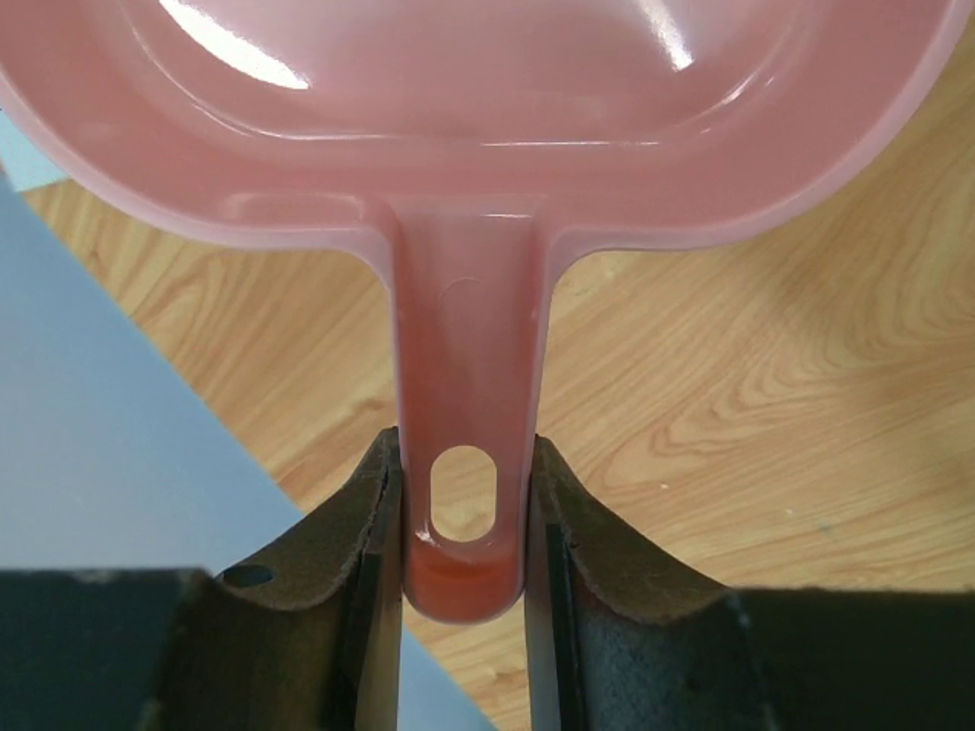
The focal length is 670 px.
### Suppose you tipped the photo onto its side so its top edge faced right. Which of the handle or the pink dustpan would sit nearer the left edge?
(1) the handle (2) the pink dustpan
1

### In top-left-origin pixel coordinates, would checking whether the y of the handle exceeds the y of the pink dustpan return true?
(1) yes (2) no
1

